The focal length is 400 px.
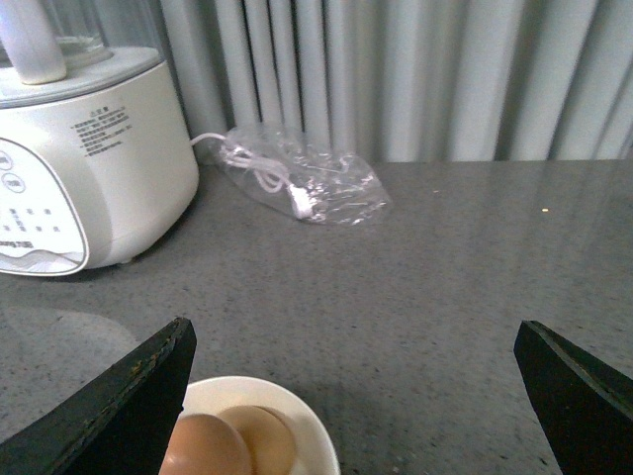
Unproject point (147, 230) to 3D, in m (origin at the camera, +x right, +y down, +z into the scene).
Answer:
(-0.160, -0.012, 0.371)

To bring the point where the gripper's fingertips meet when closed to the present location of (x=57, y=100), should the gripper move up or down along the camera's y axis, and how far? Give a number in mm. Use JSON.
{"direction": "up", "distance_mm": 127}

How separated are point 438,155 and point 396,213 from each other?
17.6cm

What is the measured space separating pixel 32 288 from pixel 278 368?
10.38 inches

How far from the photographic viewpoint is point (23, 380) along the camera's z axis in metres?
0.284

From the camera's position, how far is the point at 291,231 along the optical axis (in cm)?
42.8

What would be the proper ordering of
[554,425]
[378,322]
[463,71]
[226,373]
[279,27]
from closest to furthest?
1. [554,425]
2. [226,373]
3. [378,322]
4. [279,27]
5. [463,71]

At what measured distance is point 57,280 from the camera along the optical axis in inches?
14.92

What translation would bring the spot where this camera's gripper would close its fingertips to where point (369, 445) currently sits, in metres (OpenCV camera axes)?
(0.023, 0.098, 0.132)

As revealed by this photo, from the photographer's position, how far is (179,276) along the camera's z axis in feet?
1.223

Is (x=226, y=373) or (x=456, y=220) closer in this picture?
(x=226, y=373)

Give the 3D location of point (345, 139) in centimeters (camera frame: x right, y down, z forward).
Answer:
(3.9, -14.2, 54.2)

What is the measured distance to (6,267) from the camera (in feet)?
1.155

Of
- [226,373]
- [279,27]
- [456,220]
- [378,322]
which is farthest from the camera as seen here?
[279,27]

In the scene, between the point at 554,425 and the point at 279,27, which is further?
the point at 279,27

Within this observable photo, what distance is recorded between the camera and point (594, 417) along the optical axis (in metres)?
0.075

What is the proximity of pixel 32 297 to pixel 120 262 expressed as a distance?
7.9 cm

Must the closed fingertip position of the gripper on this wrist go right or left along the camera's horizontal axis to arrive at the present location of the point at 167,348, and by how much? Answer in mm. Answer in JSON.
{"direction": "left", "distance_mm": 40}

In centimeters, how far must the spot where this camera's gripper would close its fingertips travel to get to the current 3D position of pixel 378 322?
22.1

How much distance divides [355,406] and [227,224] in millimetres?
262

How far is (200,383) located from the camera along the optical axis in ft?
0.715

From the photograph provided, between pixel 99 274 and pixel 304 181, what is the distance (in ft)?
0.743

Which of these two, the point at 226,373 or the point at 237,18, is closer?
the point at 226,373

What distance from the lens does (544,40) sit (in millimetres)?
458

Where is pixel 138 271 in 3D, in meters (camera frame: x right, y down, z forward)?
(-0.175, 0.029, 0.383)

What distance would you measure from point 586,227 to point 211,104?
0.473 meters

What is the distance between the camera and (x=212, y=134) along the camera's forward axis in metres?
0.535
